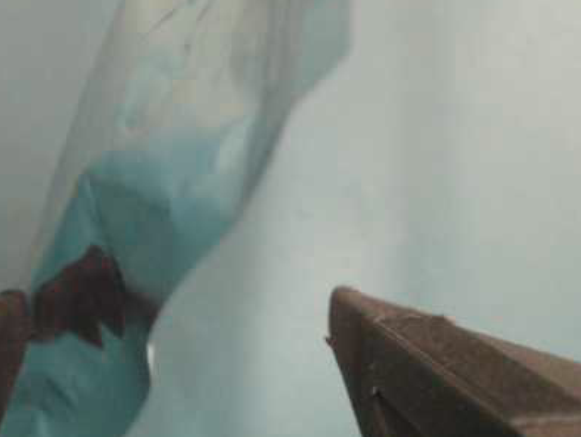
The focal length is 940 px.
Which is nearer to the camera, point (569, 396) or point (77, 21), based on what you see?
point (569, 396)

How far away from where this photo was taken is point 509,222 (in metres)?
0.314

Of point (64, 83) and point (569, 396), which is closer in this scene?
point (569, 396)

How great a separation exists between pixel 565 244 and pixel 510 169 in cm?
3.3

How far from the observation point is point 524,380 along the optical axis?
0.323ft

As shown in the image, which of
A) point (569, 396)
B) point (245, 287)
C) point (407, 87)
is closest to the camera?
point (569, 396)

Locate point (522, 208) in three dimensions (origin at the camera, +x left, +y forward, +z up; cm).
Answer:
(-7.7, 32.1, 0.3)

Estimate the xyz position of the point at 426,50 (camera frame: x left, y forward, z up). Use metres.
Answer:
(-0.050, 0.356, 0.062)

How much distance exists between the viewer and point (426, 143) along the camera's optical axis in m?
0.325

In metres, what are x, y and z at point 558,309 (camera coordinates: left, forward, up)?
(-0.083, 0.298, -0.028)

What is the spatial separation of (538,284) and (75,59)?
6.39 inches

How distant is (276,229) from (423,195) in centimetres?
5.6

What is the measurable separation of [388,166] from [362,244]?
0.036 metres

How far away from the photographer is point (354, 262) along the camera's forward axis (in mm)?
283

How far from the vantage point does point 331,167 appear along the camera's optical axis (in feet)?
0.995

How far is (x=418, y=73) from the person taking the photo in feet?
1.137

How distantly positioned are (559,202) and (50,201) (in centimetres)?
17.3

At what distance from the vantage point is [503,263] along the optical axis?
0.302 m

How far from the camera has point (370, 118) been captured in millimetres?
324

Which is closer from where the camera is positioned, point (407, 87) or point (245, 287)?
point (245, 287)

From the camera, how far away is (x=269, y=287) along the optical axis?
26.6cm

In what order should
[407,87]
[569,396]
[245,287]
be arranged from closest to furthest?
[569,396], [245,287], [407,87]

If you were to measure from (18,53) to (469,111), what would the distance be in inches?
6.23
